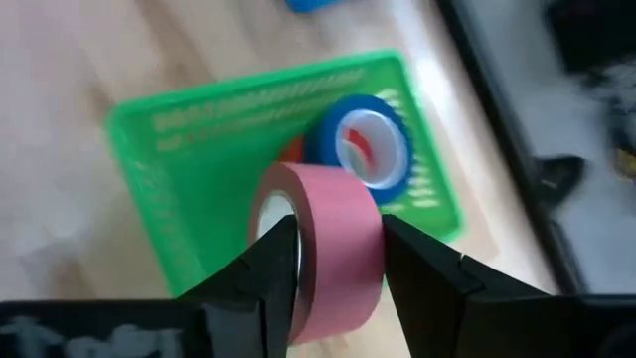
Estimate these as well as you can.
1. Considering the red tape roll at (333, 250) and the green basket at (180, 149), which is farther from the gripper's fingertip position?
the green basket
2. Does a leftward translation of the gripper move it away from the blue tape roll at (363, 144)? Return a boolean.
true
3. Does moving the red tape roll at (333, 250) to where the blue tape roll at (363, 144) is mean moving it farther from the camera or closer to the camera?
farther
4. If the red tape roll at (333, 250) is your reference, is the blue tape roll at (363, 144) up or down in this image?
up
